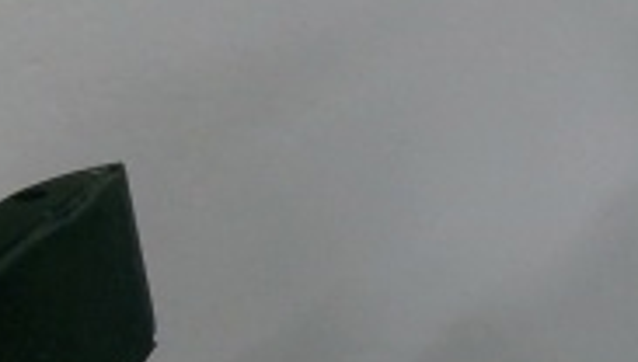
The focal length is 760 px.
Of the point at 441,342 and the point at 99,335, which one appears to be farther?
the point at 441,342

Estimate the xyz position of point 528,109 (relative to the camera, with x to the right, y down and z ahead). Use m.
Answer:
(0.043, -0.015, 0.151)

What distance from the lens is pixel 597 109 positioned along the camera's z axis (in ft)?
0.495

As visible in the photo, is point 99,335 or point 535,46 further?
point 535,46

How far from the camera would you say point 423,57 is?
0.520 feet

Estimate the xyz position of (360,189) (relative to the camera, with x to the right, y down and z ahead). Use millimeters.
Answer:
(8, 2, 144)

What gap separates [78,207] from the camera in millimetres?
85

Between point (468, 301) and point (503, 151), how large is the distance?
1.29 inches

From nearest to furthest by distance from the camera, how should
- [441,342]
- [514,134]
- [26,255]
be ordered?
[26,255] < [441,342] < [514,134]

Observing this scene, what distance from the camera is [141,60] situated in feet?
0.525

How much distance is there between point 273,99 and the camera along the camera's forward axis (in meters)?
0.155

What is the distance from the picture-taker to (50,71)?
6.27 inches

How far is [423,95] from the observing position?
0.154m

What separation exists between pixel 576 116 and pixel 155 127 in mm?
83

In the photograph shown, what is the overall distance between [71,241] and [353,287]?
6.2 cm

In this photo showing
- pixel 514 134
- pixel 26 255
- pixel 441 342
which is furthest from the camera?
pixel 514 134

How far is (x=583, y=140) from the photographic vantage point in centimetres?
14.7

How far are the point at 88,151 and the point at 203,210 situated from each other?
2.5 cm

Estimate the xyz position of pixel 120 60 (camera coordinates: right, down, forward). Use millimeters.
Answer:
(-38, -24, 160)

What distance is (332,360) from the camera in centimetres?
12.8

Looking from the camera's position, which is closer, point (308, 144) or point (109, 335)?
point (109, 335)

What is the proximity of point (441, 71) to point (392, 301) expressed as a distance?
2.04 inches
